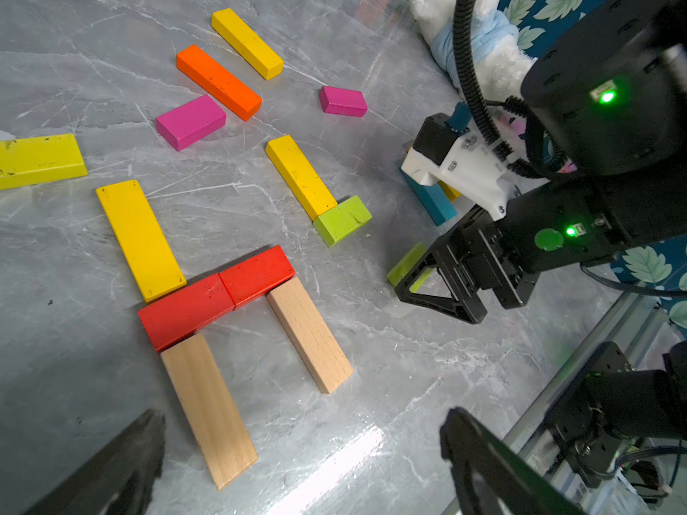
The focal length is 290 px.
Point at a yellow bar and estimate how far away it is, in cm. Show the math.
Pixel: (154, 267)
Opposite edges: (115, 184), (166, 293)
Apparent span = sqrt((166 - 115)^2 + (293 - 184)^2) = 120 px
Actual span ≈ 9.1 cm
Depth = focal length * actual span / apparent span = 290 * 9.1 / 120 = 22.0 cm
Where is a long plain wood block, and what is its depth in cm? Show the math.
Pixel: (294, 308)
Opposite edges: (294, 345), (327, 326)
Apparent span = sqrt((327 - 294)^2 + (345 - 326)^2) = 38 px
Actual span ≈ 3.1 cm
Depth = focal length * actual span / apparent span = 290 * 3.1 / 38 = 23.7 cm
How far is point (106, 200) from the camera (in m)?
0.216
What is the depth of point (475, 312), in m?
0.219
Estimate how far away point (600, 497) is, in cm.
30.1
